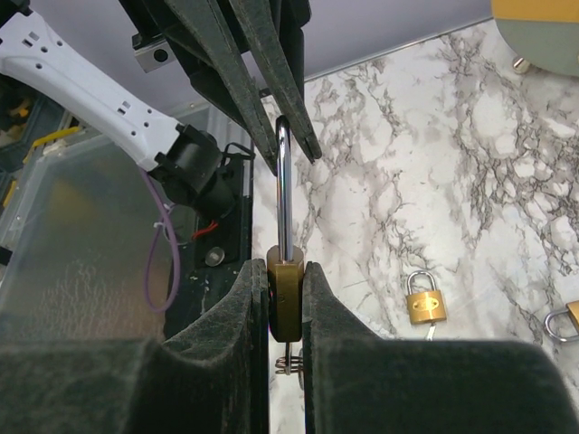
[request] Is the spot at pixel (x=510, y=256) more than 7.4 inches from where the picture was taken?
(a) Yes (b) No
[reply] (a) Yes
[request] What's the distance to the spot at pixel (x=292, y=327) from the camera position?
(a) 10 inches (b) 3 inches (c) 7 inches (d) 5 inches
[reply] (d) 5 inches
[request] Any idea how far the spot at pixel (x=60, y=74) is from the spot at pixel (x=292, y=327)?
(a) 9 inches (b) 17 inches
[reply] (b) 17 inches
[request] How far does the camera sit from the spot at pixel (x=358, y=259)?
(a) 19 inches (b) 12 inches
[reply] (a) 19 inches
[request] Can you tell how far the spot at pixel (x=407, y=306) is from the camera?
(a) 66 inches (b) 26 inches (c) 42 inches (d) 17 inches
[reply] (d) 17 inches
